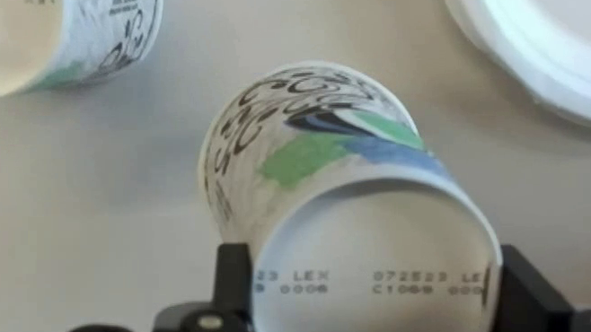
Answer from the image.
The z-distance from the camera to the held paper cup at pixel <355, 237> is 15.5 cm.
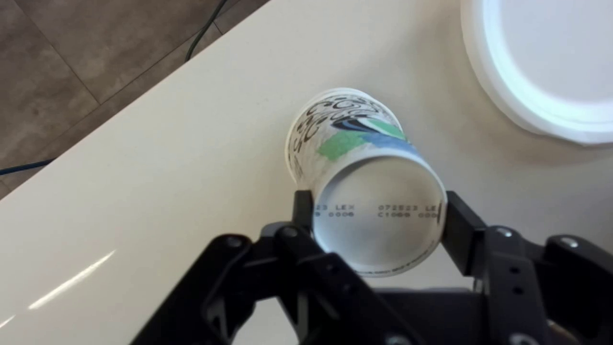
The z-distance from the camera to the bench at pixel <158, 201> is 31.2 cm.
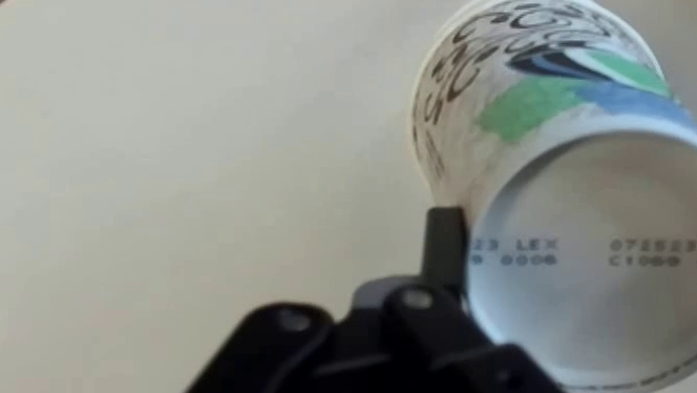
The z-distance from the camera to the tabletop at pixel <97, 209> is 34.7 cm.
